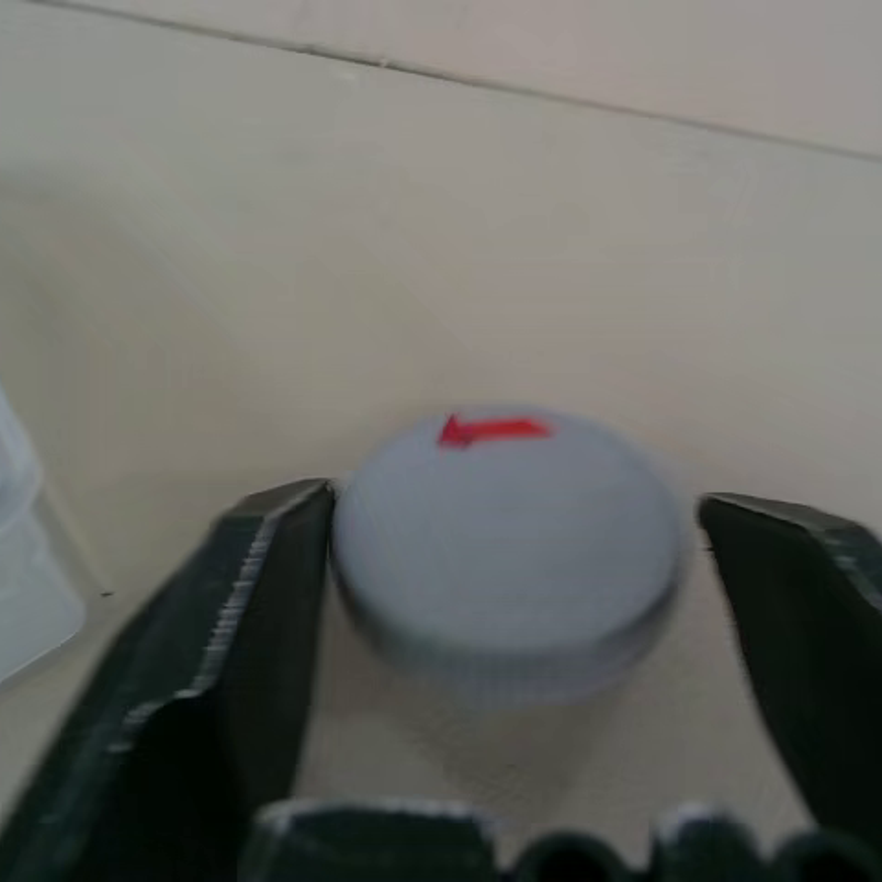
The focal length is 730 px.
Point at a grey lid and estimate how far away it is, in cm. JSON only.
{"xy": [511, 565], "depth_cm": 8.8}
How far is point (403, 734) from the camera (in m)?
0.102
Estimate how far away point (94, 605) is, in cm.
10.7
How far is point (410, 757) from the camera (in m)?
0.100
